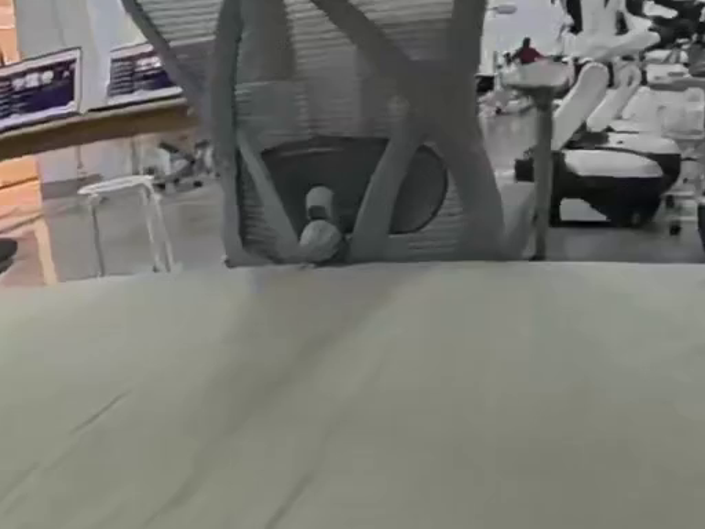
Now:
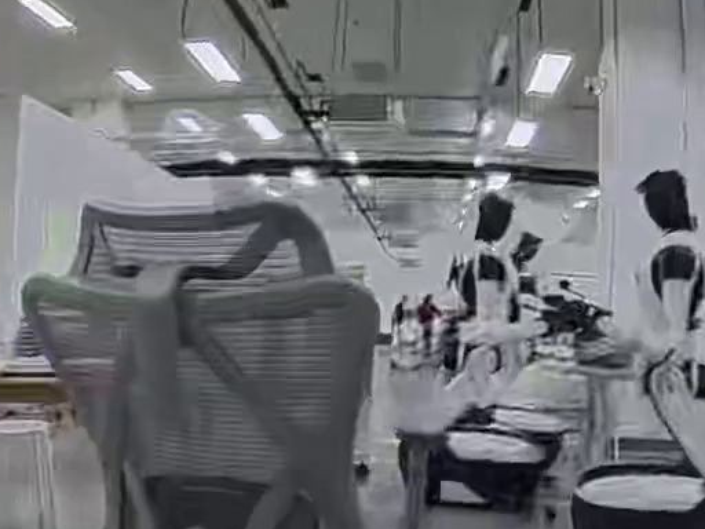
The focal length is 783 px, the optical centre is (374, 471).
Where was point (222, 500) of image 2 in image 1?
[344, 160]
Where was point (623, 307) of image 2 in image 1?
out of view
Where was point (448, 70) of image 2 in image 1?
out of view
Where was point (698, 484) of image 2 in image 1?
out of view
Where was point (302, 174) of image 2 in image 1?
out of view
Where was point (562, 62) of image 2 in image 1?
out of view
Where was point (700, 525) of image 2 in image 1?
out of view
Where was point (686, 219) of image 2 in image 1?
out of view
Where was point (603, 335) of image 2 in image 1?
out of view
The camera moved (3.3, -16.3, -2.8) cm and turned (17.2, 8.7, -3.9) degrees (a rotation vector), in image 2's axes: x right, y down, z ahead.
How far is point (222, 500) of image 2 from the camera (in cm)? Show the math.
In image 1: (344, 160)
Lens distortion: too large to triangulate
Estimated depth: about 113.8 cm
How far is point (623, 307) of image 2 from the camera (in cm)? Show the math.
In image 1: out of view, so can't triangulate
Estimated depth: about 286.0 cm
